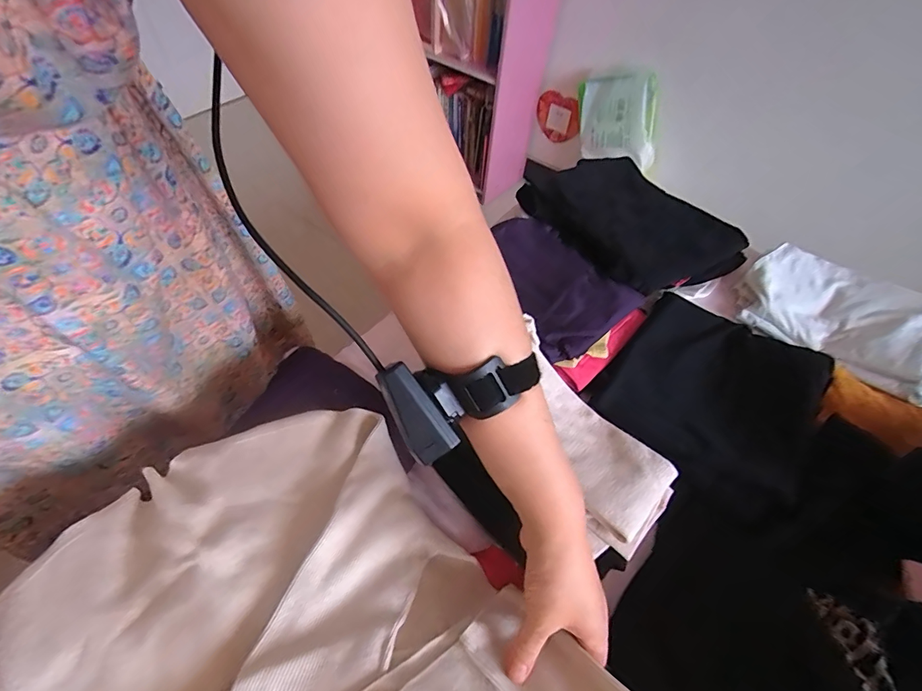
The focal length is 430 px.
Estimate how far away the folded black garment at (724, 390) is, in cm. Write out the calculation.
Opposite edges: (586, 388), (800, 475)
Actual size: about 29.3 cm
Size in pixels = sqrt((800 - 586)^2 + (475 - 388)^2) = 231 px
Distance from the camera = focal length * actual size / size in pixels = 430 * 29.3 / 231 = 54.5 cm
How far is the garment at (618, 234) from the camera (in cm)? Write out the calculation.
Opposite edges: (528, 161), (712, 279)
Actual size: about 37.4 cm
Size in pixels = sqrt((712 - 528)^2 + (279 - 161)^2) = 219 px
Distance from the camera = focal length * actual size / size in pixels = 430 * 37.4 / 219 = 73.4 cm
